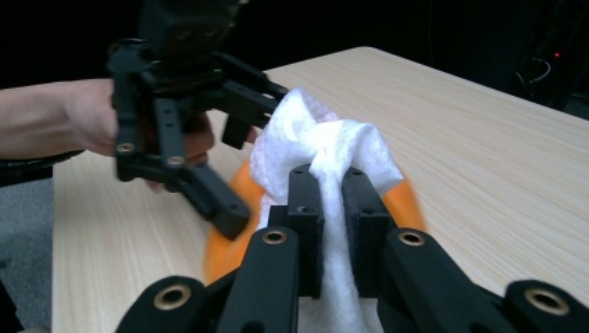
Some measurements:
how far away is the orange ball at pixel (232, 246) from the camera in this shot
Answer in a sentence. Relative to the camera, the orange ball at pixel (232, 246) sits at a depth of 128mm.
Please compare the point at (140, 78) and the crumpled white wipe at pixel (320, 149) and say which is nearer to the camera. Answer in a sentence. Of the point at (140, 78) and the crumpled white wipe at pixel (320, 149), the camera is closer to the crumpled white wipe at pixel (320, 149).
Quick one: the point at (72, 271) or the point at (209, 88), which is farther out from the camera? Answer in a sentence. Between the point at (209, 88) and the point at (72, 271), the more distant from the lens is the point at (72, 271).
The point at (457, 121) — depth? Answer in a sentence. By my estimate, the point at (457, 121) is 401mm from the camera.
